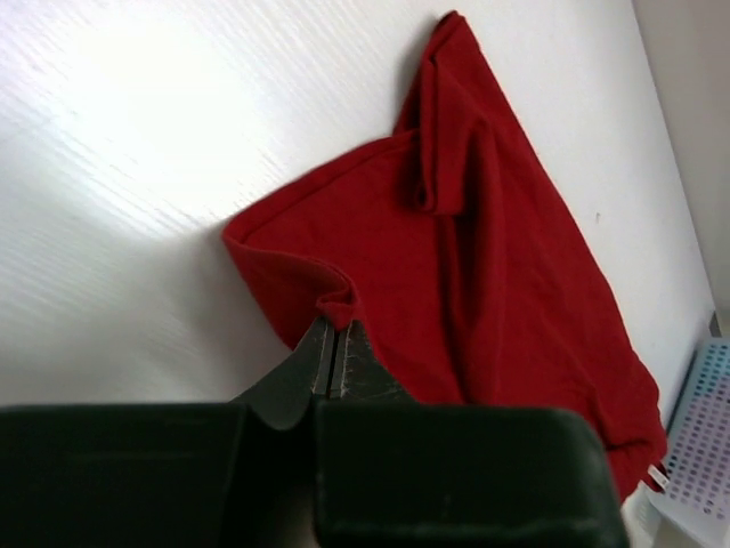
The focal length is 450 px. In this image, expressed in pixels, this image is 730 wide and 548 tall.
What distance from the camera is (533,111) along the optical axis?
342 mm

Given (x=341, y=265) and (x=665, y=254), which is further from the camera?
(x=665, y=254)

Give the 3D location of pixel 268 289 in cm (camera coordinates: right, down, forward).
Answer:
(-4.1, 0.5, 21.0)

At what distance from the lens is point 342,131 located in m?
0.238

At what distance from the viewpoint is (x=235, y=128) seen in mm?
202

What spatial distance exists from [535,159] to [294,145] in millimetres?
202

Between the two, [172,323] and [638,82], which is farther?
[638,82]

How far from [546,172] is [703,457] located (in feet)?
1.754

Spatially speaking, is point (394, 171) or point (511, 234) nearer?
point (394, 171)

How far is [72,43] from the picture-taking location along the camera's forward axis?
0.161 metres

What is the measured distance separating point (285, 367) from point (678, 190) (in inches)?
24.86

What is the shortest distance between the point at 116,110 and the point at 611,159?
0.434 m

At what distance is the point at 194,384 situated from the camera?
0.208m

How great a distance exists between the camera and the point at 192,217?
0.644ft

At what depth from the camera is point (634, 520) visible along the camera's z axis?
644 millimetres

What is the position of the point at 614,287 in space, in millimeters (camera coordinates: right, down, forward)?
(278, 9, 480)

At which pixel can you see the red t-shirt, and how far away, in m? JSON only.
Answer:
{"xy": [479, 252], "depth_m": 0.294}

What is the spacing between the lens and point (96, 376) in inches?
7.17
